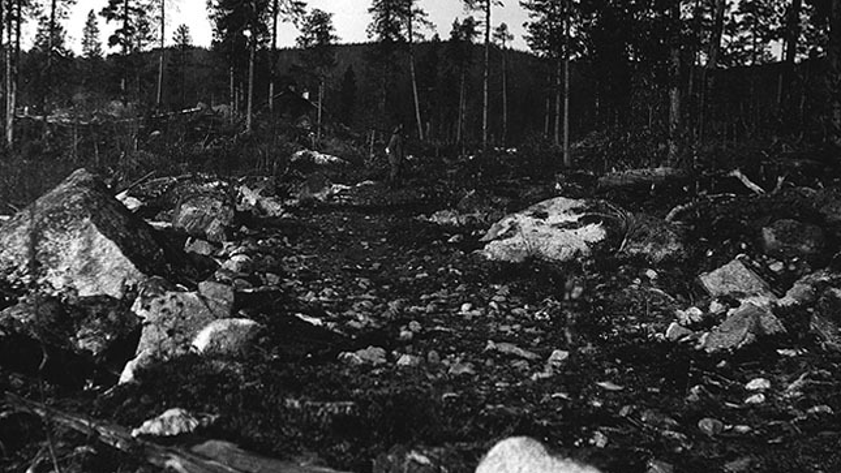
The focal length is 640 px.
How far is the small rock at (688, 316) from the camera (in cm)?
679.3
